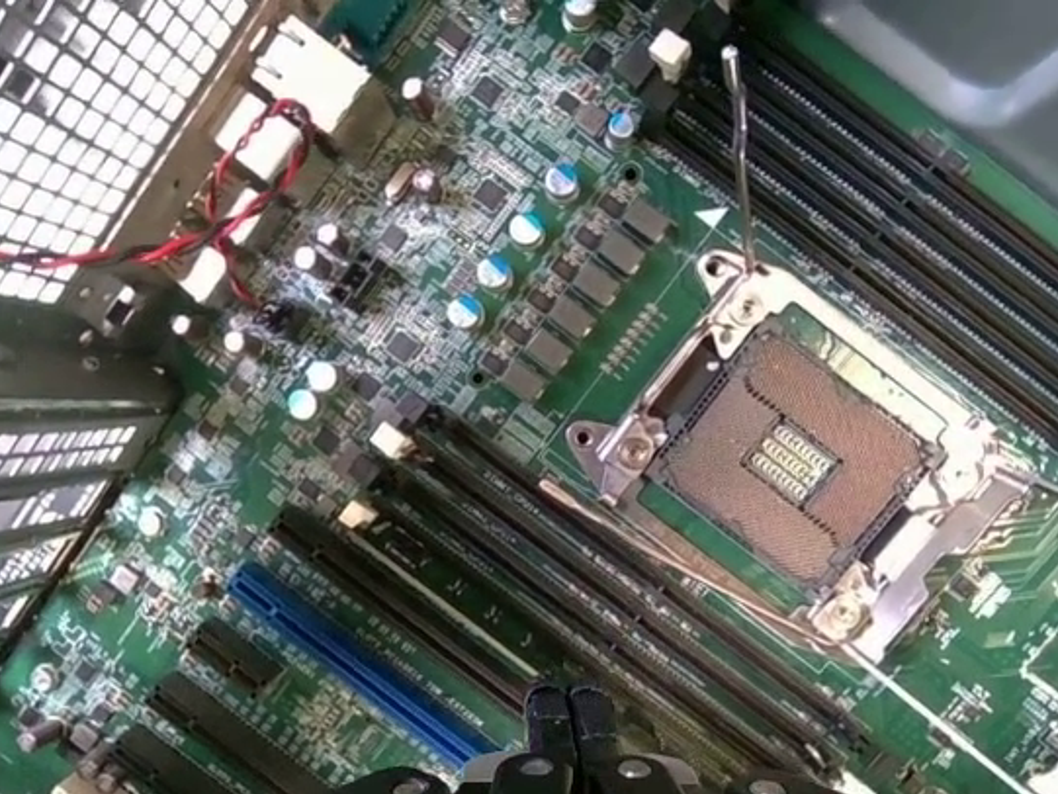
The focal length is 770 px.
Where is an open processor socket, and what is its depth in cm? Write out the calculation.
Location: (794, 460)
Edges: (736, 539), (886, 344)
Size in the image = sqrt((886 - 736)^2 + (539 - 344)^2) = 246 px
Actual size: about 6.4 cm
Depth = focal length * actual size / size in the image = 770 * 6.4 / 246 = 20.0 cm
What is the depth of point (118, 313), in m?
0.188
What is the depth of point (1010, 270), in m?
0.194
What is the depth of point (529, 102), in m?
0.201
